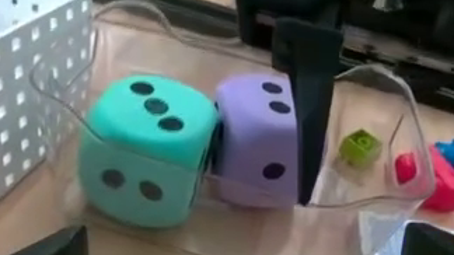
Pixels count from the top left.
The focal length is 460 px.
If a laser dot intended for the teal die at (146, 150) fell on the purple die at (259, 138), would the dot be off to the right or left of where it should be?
right
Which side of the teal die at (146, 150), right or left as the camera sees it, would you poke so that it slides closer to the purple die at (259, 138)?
left
